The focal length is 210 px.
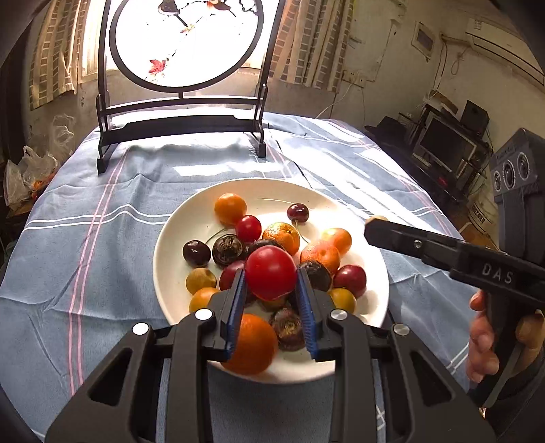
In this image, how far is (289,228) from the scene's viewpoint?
23.2 cm

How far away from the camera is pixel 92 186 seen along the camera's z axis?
26.5cm

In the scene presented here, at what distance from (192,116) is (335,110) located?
41.02 inches

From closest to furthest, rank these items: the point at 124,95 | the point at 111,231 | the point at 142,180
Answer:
the point at 111,231 < the point at 142,180 < the point at 124,95

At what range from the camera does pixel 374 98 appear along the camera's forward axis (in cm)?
112.7

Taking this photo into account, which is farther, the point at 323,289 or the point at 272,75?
the point at 272,75

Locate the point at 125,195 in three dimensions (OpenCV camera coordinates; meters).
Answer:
(-0.213, -0.042, 0.253)

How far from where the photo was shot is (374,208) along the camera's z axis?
37.3cm

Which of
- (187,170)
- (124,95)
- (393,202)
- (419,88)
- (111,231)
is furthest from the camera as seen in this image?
(419,88)

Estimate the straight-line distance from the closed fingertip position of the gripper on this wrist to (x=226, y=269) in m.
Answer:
0.06

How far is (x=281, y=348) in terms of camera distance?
6.17 inches

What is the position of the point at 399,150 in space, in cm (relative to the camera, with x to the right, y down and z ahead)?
(75.2, -43.0, 100.2)

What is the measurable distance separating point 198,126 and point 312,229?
322 millimetres

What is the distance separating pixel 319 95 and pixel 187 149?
3.199ft

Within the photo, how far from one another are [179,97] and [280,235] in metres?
0.35

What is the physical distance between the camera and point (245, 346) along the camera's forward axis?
11.4cm

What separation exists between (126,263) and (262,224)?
0.17 meters

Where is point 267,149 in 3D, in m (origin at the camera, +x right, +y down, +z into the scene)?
(-0.006, -0.170, 0.458)

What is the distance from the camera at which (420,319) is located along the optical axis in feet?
0.67

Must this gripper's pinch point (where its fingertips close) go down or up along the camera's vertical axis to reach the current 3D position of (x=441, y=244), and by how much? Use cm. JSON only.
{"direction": "up", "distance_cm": 2.4}

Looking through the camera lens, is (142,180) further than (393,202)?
No

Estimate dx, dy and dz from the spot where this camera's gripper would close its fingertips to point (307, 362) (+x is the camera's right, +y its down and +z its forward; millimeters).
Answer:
(33, 87, 22)

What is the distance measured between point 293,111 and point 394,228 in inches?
45.79

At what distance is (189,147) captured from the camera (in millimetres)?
403

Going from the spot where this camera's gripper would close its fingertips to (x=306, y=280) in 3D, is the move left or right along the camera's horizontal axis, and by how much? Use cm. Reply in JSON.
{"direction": "right", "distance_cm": 1.9}

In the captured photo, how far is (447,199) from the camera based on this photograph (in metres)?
0.77

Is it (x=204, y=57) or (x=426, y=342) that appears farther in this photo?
(x=204, y=57)
